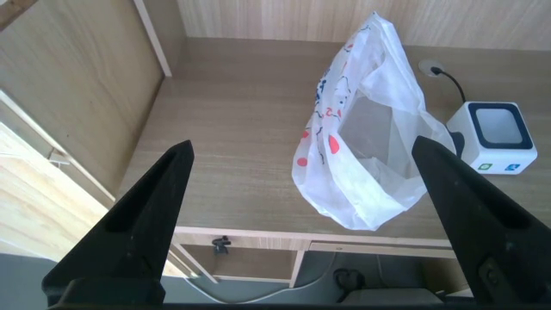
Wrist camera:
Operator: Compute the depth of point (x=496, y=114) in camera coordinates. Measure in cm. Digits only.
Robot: 47.1
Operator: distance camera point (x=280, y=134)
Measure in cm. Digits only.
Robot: 52.1
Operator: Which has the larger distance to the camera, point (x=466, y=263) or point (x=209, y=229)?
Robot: point (x=209, y=229)
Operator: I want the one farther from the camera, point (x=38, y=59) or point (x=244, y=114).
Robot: point (x=244, y=114)
